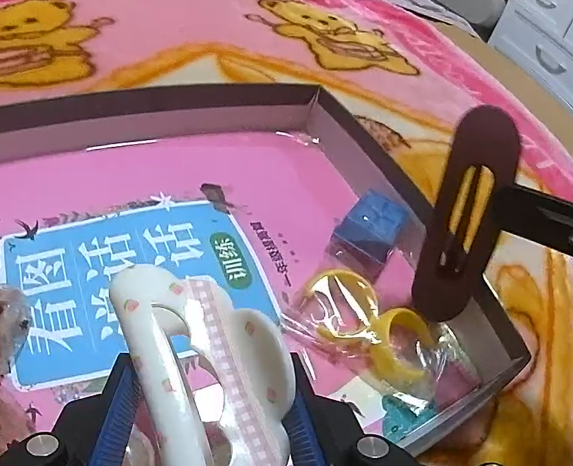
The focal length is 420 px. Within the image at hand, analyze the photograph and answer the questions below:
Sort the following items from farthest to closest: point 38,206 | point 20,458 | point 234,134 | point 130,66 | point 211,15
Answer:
1. point 211,15
2. point 130,66
3. point 234,134
4. point 38,206
5. point 20,458

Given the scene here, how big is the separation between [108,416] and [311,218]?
0.599 feet

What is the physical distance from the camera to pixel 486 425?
7.65 inches

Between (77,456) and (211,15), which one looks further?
(211,15)

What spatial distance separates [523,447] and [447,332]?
85 millimetres

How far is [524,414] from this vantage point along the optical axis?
0.676 ft

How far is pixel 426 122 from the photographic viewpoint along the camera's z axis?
39.9 centimetres

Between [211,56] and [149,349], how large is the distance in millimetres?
322

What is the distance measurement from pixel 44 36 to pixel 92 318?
306mm

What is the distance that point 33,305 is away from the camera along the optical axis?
156 mm

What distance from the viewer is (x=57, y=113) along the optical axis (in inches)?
8.31

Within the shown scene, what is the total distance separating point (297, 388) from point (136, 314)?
46 millimetres

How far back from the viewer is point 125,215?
206 millimetres

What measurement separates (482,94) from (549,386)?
1.432ft

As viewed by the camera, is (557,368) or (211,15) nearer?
(557,368)

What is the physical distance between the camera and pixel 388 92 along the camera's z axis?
1.372ft

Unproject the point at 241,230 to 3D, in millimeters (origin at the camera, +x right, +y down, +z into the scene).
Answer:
(-23, -1, 223)

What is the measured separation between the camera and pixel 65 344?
0.494ft

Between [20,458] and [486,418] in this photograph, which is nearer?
[20,458]

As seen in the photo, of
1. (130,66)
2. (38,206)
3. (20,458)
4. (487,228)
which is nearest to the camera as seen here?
(20,458)

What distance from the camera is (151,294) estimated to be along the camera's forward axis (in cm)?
10.9

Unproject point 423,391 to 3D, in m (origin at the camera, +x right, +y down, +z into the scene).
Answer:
(0.070, 0.076, 0.192)

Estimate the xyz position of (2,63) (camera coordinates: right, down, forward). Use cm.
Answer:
(-22.6, -14.9, 27.3)
